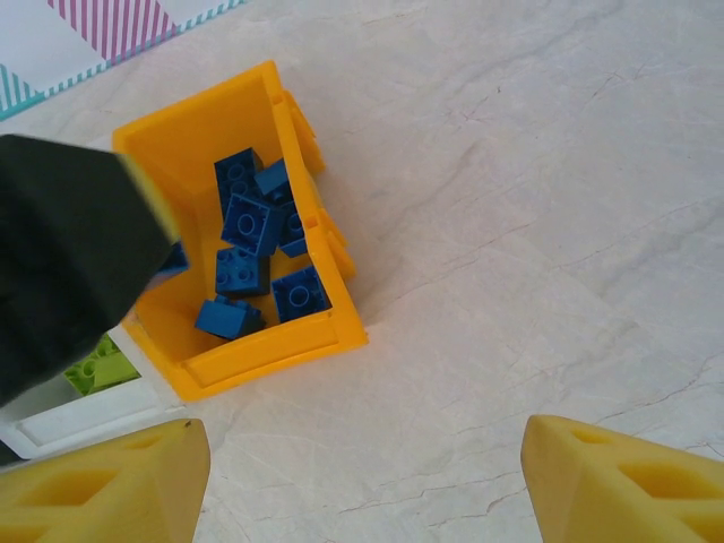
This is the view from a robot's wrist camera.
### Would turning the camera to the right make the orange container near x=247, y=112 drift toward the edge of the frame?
yes

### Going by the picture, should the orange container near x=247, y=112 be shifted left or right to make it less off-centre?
right

